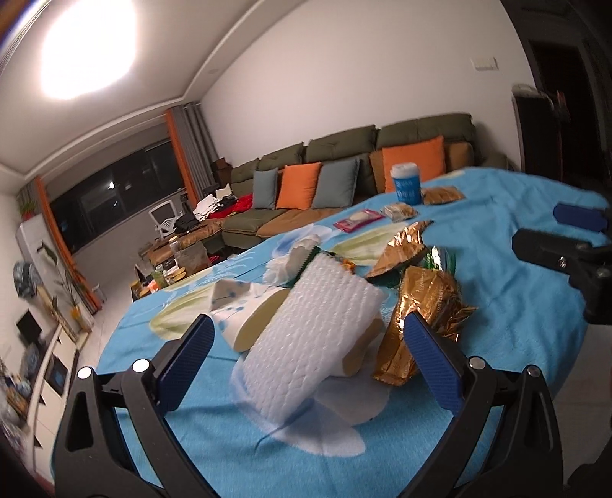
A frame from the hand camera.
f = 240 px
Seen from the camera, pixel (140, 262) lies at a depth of 3.6 m.
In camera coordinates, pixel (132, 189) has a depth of 3.3 m.
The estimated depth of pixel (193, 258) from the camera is 1.0 m.
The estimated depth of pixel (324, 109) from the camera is 1.8 m.
